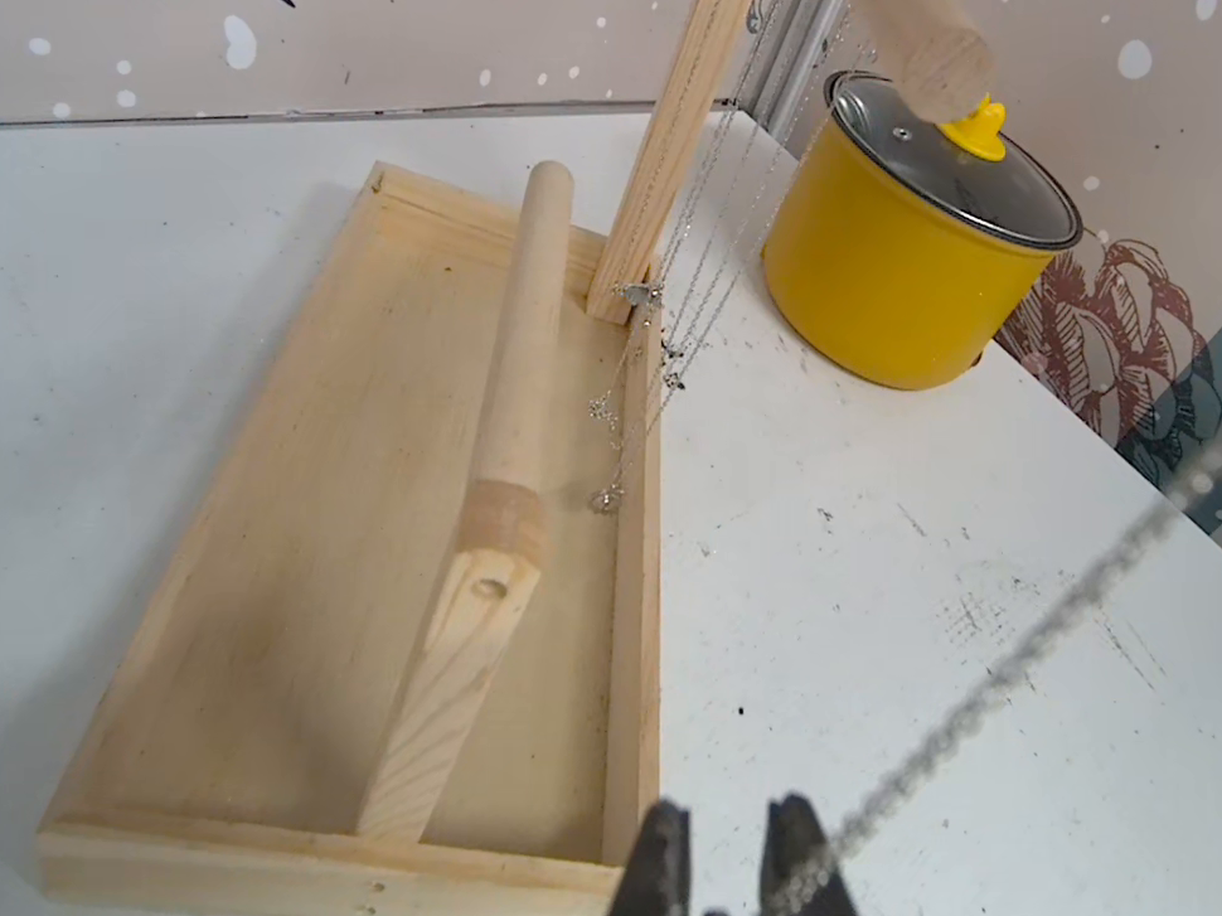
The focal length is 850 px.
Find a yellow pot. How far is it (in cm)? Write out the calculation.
Pixel: (910, 247)
Endpoints: (788, 194), (1028, 289)
Size in the image = √((1028 - 788)² + (289 - 194)²) = 258 px
Real size ≈ 14.8 cm
Distance from the camera = focal length × real size / size in the image = 850 × 14.8 / 258 = 48.8 cm
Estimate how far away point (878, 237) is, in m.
0.468
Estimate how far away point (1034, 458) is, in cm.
54.5
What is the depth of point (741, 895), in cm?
28.0
